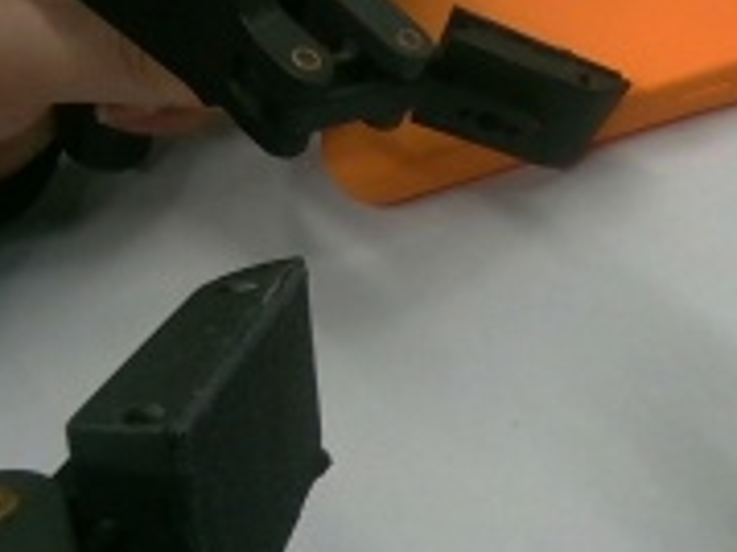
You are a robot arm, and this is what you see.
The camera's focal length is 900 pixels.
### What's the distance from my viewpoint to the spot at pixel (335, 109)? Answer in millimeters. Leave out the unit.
167

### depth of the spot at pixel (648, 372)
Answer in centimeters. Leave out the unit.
16.2

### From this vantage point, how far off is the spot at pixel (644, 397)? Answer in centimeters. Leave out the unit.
15.9

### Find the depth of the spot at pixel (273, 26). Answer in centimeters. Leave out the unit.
16.2

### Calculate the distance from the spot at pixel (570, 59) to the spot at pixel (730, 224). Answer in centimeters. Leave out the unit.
4.6

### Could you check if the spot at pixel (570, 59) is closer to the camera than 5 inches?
No.

